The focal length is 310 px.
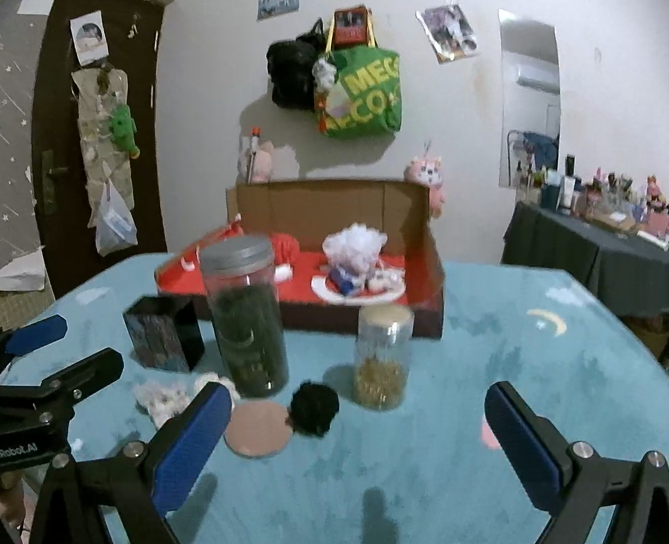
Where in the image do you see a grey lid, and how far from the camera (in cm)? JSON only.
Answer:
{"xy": [238, 256], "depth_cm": 19.9}

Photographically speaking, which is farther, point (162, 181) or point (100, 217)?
point (162, 181)

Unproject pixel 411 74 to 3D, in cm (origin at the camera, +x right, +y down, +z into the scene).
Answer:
(30.4, -83.7, 107.7)

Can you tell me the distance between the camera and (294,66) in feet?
3.204

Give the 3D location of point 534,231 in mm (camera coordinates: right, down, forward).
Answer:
(746, -168, 980)

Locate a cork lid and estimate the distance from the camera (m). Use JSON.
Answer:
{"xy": [387, 314], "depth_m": 0.216}

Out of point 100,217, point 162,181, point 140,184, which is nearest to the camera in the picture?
point 100,217

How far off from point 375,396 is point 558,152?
4.653ft

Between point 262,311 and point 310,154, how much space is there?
121.0 cm

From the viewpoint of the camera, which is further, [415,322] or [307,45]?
[307,45]

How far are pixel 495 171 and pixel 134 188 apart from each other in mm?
1722

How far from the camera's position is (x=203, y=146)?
4.498ft

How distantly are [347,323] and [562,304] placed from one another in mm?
331

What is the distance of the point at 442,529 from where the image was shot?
0.407 ft

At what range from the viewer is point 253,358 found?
0.224 metres

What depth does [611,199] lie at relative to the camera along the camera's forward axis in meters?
0.816

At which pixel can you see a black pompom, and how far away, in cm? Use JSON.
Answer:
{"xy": [314, 406], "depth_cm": 19.9}

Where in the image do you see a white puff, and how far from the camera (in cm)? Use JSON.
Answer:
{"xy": [356, 243], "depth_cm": 45.0}

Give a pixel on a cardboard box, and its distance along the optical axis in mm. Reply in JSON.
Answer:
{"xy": [405, 228], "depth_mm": 524}

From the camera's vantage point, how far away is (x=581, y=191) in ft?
3.108

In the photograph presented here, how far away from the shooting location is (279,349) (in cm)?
24.4

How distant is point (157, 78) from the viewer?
126.0 cm
